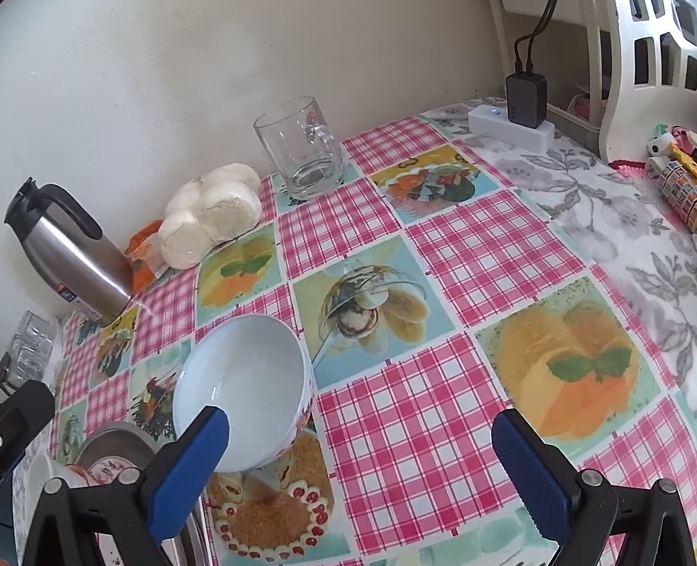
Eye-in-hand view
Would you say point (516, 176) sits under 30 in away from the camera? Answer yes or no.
Yes
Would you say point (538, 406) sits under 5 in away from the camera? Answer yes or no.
No
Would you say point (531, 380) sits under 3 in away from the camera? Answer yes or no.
No
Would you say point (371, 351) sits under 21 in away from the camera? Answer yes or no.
Yes
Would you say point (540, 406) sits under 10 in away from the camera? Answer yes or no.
Yes
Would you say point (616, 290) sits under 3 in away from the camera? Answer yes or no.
No
